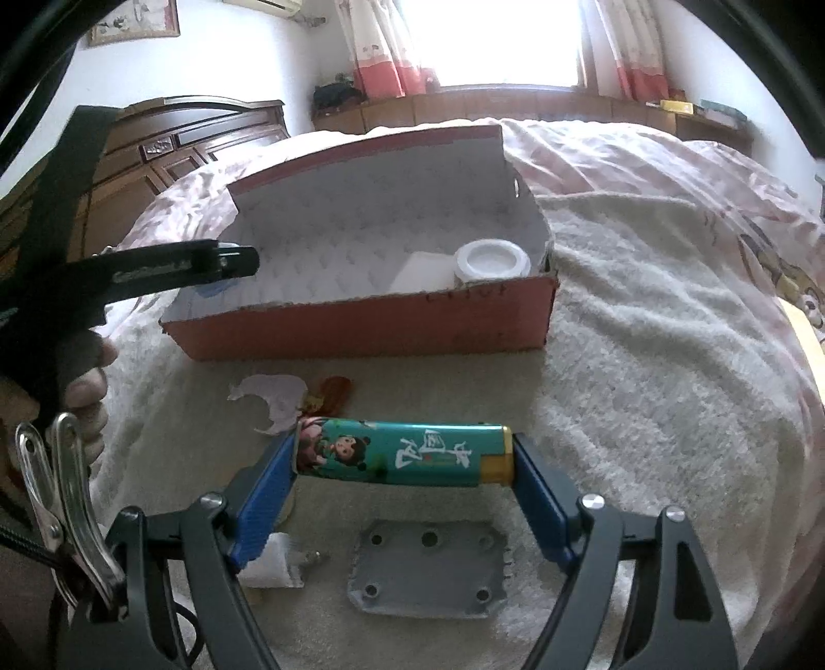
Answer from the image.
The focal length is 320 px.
Estimate the distance between the camera and the teal lighter @ x=413, y=454.
(a) 10.3 cm
(b) 4.8 cm
(a) 10.3 cm
Would you mind estimating how wide the teal lighter @ x=413, y=454 is?
(a) 2.1 cm
(b) 4.3 cm
(a) 2.1 cm
Find the depth of the dark wooden headboard @ x=204, y=129.
(a) 199.9 cm
(b) 99.1 cm
(b) 99.1 cm
